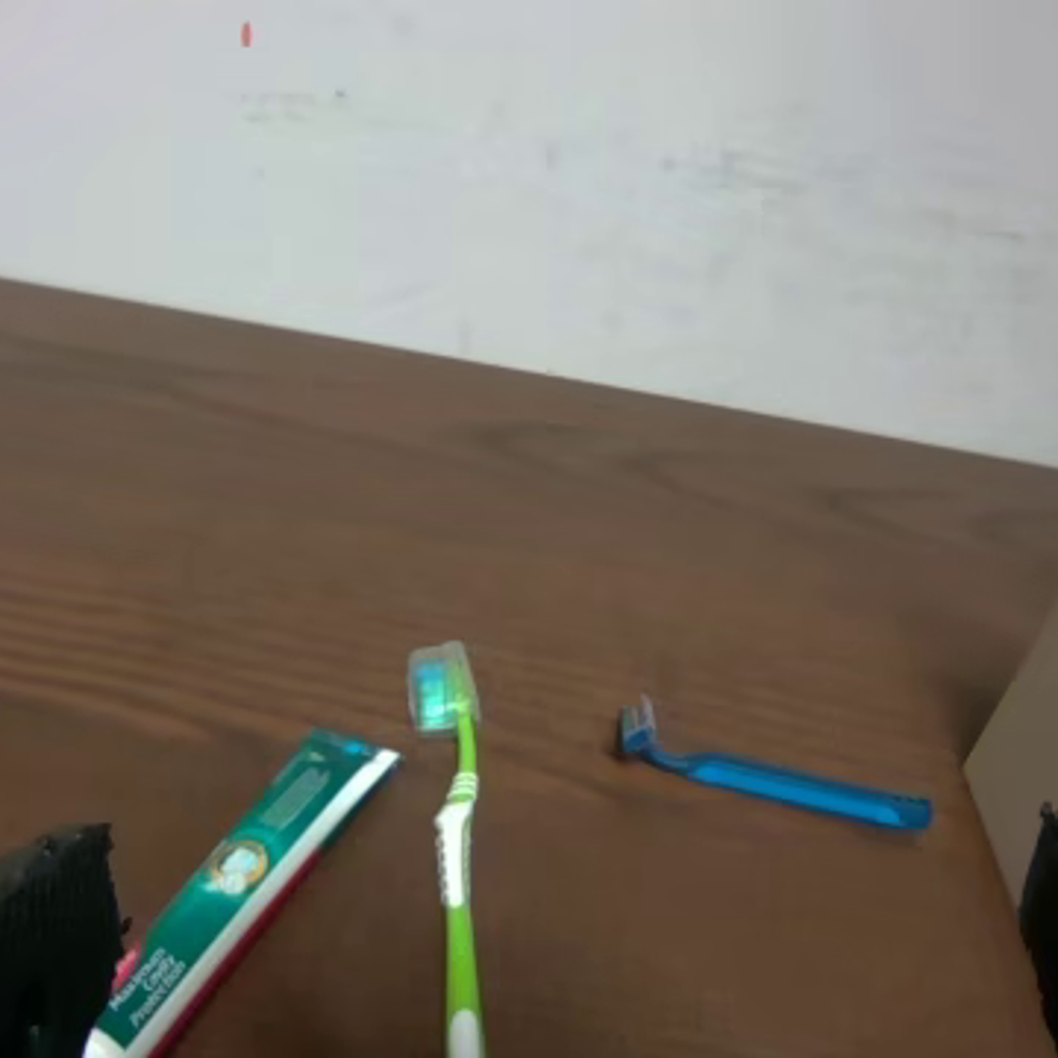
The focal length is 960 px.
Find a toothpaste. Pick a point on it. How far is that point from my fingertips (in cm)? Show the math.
Where the fingertips would meet: at (544, 869), depth ≈ 9.5 cm
Toothpaste: at (260, 886), depth ≈ 25.4 cm
Ahead = object depth - fingertip depth = 25.4 - 9.5 = 15.9 cm
Right of the fingertips ≈ -7.8 cm
Down from the fingertips ≈ 6.1 cm
Straight-line distance = √(ahead² + right² + down²) = √(15.9² + (-7.8)² + 6.1²) = 18.7 cm
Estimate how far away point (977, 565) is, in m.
0.504
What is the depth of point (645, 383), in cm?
61.5
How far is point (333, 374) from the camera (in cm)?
56.0
